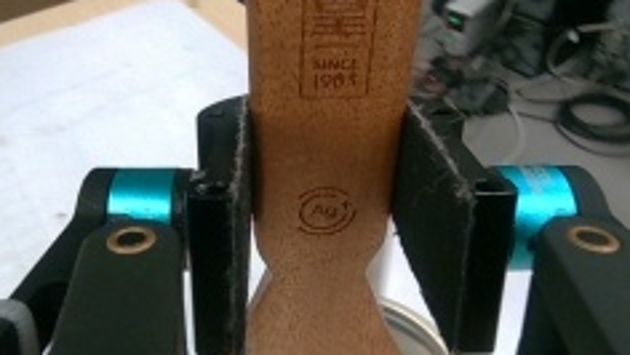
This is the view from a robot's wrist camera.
Could you figure out which of pixel <300, 345> and pixel <14, 332> is farther away? Use a full sentence. -> Between pixel <300, 345> and pixel <14, 332>, the one lying at greater depth is pixel <300, 345>.
In terms of distance from the camera, by what margin does pixel <132, 92> exceed pixel <441, 230>? (Unit: centimeters) Roughly is fine. Use a full sentence. -> Depth-wise, pixel <132, 92> exceeds pixel <441, 230> by 49 cm.
Not the pixel distance, the real one: how far is pixel <14, 332> from pixel <300, 345>? (Unit: centimeters) Roughly is fine. Use a full sentence. -> In the real scene, pixel <14, 332> and pixel <300, 345> are separated by 6 cm, point to point.
Pixel <375, 1> and pixel <25, 129>: which is further from the camera? Use a full sentence. -> As for pixel <375, 1> and pixel <25, 129>, the farther away is pixel <25, 129>.
Quick one: depth of pixel <489, 150>? (Unit: centimeters) Roughly is fine. Use a full sentence. -> By my estimate, pixel <489, 150> is 152 cm from the camera.
